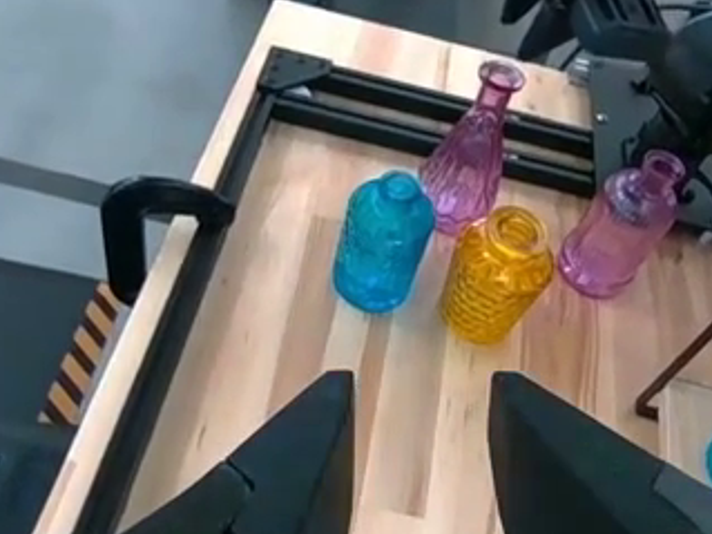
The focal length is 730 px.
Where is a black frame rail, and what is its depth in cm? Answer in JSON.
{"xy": [309, 94], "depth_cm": 67.0}
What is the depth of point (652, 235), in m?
0.554
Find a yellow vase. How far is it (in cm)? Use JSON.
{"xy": [503, 262], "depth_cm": 49.1}
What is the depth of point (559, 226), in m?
0.651
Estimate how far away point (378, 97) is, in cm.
69.4
